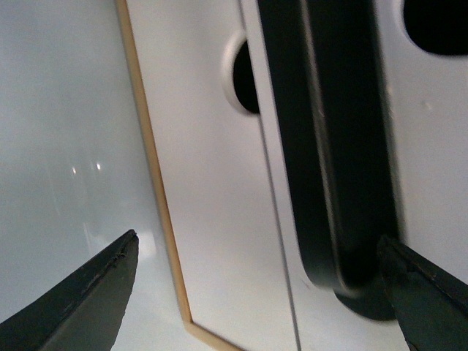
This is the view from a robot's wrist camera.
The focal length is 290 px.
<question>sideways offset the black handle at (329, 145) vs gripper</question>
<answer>Right: 2.0 centimeters.</answer>
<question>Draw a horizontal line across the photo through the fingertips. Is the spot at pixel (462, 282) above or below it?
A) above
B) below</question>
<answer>B</answer>
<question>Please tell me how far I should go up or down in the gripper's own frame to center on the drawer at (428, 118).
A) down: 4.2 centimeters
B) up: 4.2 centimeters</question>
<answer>B</answer>
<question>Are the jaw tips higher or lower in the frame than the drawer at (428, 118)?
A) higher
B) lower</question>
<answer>B</answer>
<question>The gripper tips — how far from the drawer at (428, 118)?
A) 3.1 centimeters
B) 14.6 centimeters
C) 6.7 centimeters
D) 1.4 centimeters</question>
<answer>C</answer>
